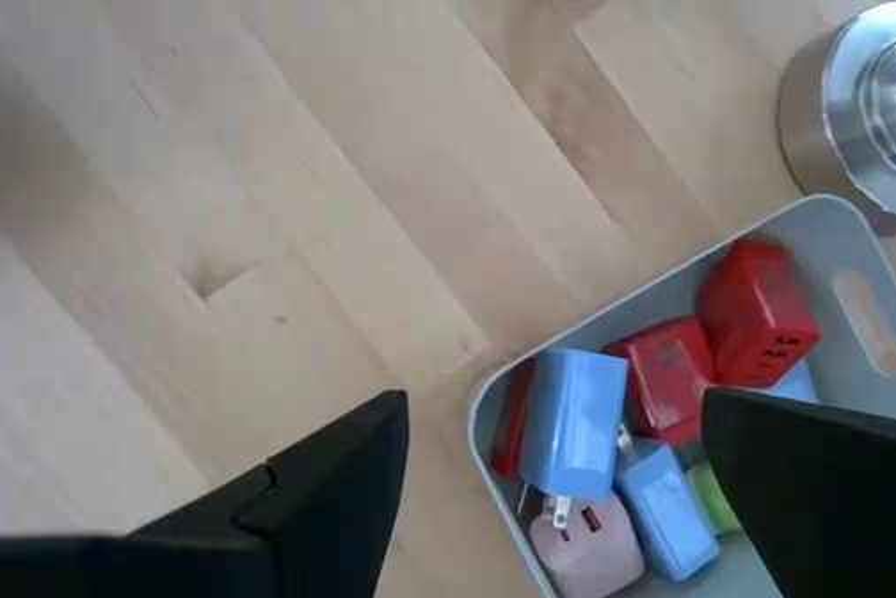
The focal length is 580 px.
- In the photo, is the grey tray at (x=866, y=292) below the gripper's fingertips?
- No.
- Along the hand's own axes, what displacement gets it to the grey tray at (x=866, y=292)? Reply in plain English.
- The fingertips will meet the grey tray at (x=866, y=292) after a gripper-frame move of 0.154 m to the right, 0.026 m down and 0.154 m forward.
